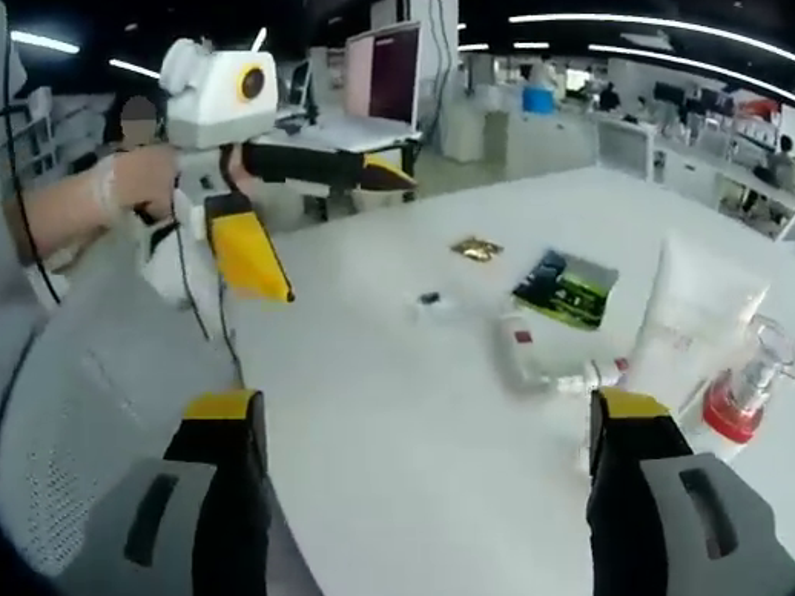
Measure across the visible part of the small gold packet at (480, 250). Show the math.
True size ≈ 6.6 cm
Edge pixels: (456, 243), (496, 256)
Apparent size = sqrt((496 - 456)^2 + (256 - 243)^2) = 42 px
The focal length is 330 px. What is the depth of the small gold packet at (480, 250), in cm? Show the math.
Depth = focal length * true size / apparent size = 330 * 6.6 / 42 = 51.9 cm
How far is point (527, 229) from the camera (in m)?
0.555
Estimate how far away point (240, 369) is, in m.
0.276
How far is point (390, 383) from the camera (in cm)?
27.7
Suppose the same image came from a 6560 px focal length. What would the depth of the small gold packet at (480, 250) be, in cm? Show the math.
Depth = focal length * true size / apparent size = 6560 * 6.6 / 42 = 1030.9 cm
